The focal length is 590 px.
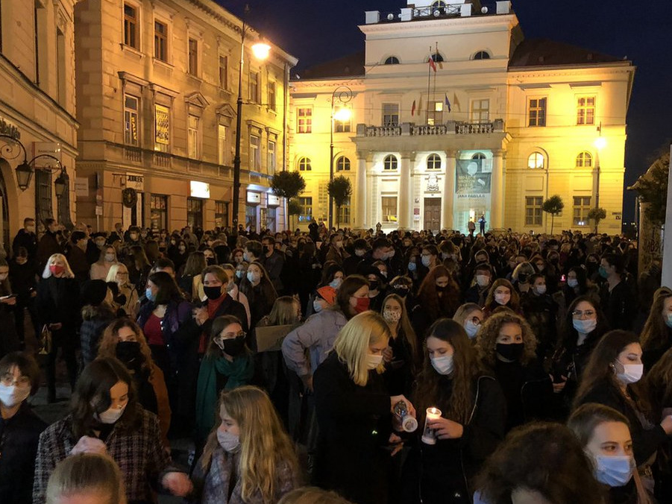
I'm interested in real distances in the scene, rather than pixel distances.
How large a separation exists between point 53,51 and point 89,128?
670cm

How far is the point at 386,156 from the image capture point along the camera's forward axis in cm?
4811

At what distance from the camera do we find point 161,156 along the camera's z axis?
2902 centimetres

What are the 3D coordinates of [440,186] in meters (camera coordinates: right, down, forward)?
(8.35, -5.27, 46.35)

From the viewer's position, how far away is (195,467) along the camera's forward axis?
3.37 metres

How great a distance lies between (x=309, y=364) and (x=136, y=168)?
79.3 ft

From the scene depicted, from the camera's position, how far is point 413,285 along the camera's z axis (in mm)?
10348

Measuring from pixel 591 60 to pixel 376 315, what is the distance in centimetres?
4898

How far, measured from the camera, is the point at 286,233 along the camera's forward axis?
20.5 m

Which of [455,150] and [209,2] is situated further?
[455,150]

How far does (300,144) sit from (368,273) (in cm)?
4552

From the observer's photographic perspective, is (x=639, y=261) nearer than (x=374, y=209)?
Yes

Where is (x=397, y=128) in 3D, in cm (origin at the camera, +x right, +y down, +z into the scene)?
(496, -984, 4653)

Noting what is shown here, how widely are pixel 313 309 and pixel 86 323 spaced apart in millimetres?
2441

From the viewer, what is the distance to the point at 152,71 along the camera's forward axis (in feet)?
92.9

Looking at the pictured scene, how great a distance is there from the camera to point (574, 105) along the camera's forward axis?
1790 inches

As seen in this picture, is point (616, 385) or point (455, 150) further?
point (455, 150)

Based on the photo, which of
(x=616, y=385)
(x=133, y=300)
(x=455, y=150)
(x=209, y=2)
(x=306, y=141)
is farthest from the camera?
(x=306, y=141)

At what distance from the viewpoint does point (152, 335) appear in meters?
6.30

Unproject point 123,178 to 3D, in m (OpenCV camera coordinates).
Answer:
(-9.41, -3.27, 26.70)

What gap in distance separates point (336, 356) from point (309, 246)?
36.0ft

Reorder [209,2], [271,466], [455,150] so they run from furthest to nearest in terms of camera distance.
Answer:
1. [455,150]
2. [209,2]
3. [271,466]

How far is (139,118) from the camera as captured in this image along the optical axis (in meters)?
28.1
